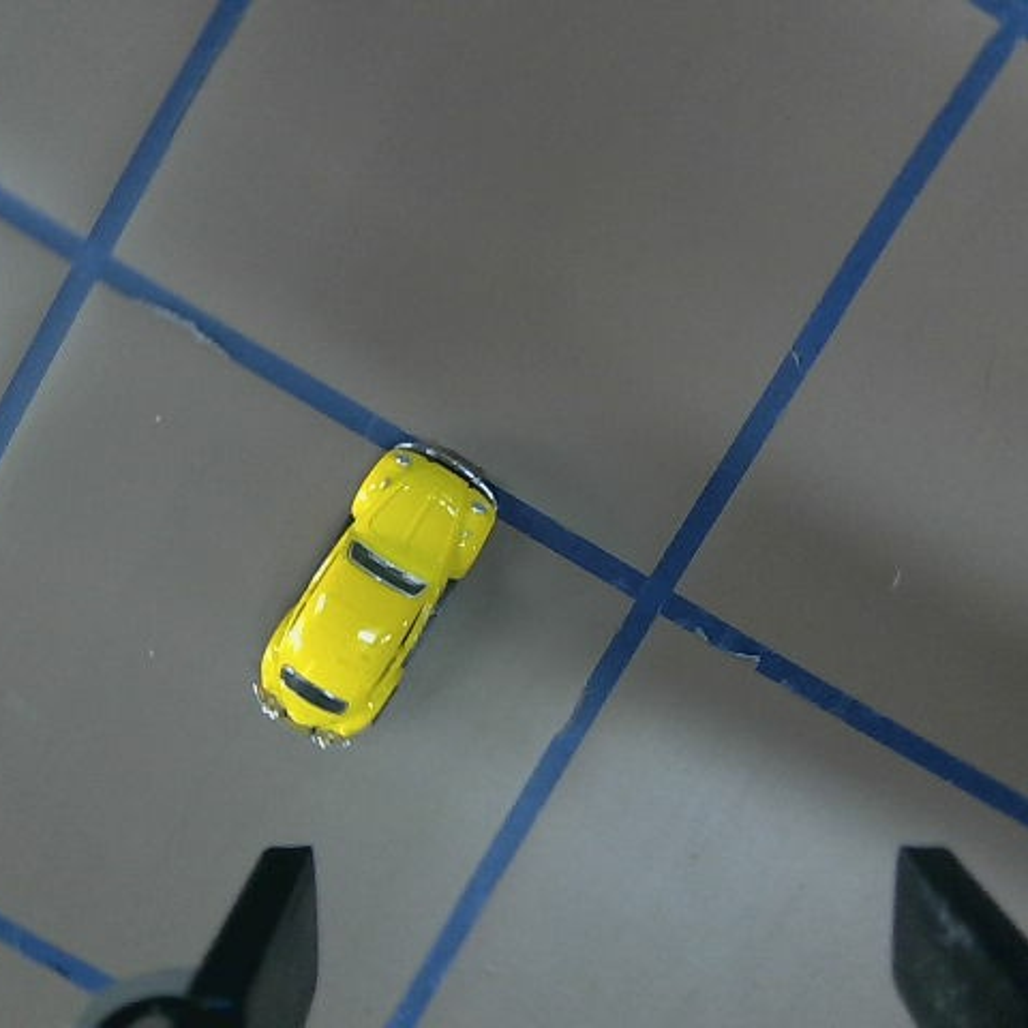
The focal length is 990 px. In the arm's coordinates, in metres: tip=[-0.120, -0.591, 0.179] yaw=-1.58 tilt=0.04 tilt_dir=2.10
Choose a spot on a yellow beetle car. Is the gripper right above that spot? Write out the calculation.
Yellow beetle car: pixel (422, 512)
Spot straight below the gripper: (574, 616)
Gap right in the picture ≈ -0.048 m
Gap up in the picture ≈ 0.040 m
Picture right, in the arm's axes = (cos(yaw), sin(yaw)) = (cos(-1.58), sin(-1.58)) = (-0.009, -1.000)
Picture up, in the arm's axes = (-sin(yaw), cos(yaw)) = (1.000, -0.009)
Move = gap right × picture right + gap up × picture up = -0.048 × (-0.009, -1.000) + 0.040 × (1.000, -0.009) = (0.040, 0.048) m
Goal = tip + move = (-0.120, -0.591) + (0.040, 0.048) = (-0.080, -0.543) m
Distance to move = √(0.040² + 0.048²) = 0.062 m
Lined up (within 0.02 m)? 0.062 ≥ 0.02, so no
